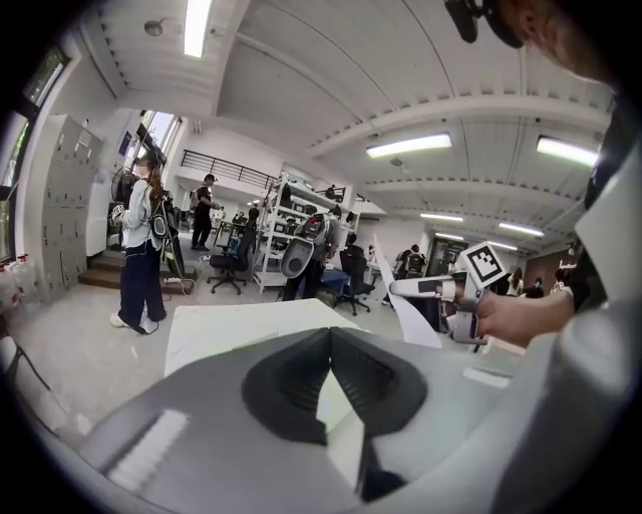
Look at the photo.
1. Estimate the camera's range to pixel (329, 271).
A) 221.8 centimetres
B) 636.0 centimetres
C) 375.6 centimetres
A)
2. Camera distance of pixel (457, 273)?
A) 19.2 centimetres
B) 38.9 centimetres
A)
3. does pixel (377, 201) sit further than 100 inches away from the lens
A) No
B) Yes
B)
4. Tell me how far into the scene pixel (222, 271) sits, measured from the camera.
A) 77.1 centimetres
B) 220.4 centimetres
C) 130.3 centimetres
B)
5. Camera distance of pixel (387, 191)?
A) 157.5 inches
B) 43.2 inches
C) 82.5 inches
A)
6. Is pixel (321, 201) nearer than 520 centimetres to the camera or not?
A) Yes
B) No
A)
